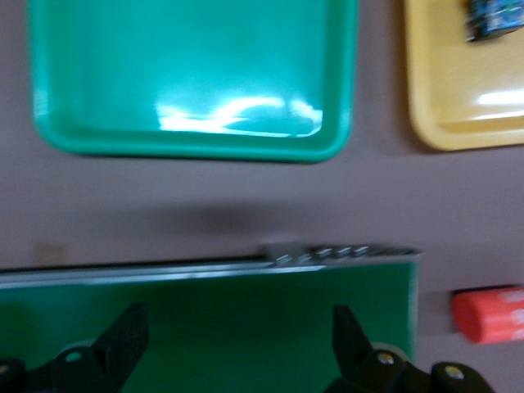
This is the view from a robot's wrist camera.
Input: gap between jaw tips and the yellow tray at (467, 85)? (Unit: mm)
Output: 291 millimetres
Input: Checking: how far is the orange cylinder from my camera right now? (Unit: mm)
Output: 292 millimetres
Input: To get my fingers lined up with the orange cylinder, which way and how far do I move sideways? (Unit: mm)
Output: 221 millimetres right
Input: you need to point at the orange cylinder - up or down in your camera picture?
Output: Down
